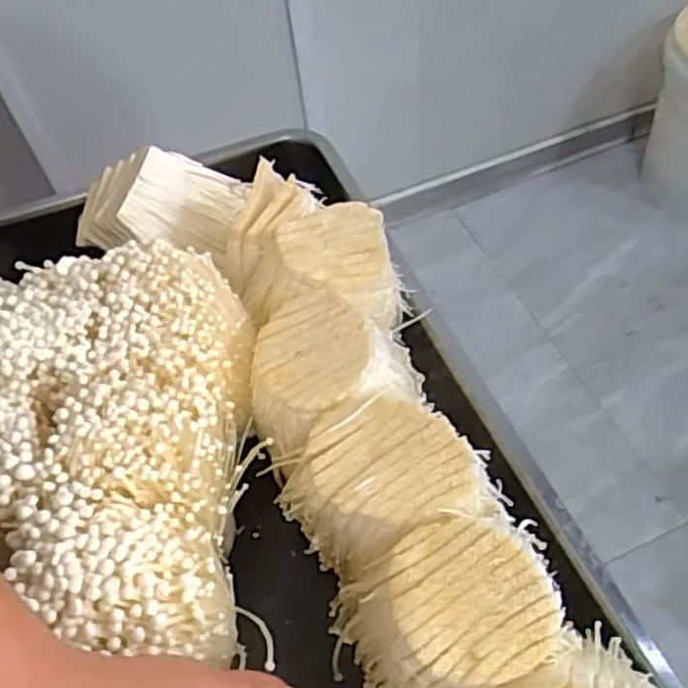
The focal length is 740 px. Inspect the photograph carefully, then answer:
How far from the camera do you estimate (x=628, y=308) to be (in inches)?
53.71

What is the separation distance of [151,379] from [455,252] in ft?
3.679

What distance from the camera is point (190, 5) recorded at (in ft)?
2.966

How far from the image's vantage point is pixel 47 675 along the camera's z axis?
10.78 inches

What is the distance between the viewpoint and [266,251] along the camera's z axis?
1.732ft

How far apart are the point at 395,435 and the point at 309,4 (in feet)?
3.204

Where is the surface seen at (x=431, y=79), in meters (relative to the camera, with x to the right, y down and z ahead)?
(0.153, -0.456, 1.306)

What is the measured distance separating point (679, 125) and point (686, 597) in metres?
0.823

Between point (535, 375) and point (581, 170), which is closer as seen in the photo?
point (535, 375)

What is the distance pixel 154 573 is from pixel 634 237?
52.24 inches

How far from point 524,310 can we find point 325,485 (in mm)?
1056

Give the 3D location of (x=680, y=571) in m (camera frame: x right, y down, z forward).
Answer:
(0.520, 0.351, 1.093)

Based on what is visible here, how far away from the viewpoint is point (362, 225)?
512 millimetres

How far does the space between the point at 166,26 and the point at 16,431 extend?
657 mm

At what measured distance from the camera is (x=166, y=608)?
0.352m

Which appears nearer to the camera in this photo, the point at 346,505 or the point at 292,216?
the point at 346,505

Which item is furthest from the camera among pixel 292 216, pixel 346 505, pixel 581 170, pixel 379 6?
pixel 581 170

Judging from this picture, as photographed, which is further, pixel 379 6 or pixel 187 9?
pixel 379 6

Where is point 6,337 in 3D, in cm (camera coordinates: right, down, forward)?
(-19.8, -0.3, 44.4)

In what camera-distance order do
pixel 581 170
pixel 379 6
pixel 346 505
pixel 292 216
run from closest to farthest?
pixel 346 505 → pixel 292 216 → pixel 379 6 → pixel 581 170

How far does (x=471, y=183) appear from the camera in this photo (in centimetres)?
154.8

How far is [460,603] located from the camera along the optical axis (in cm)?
34.7

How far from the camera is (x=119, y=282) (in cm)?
45.5
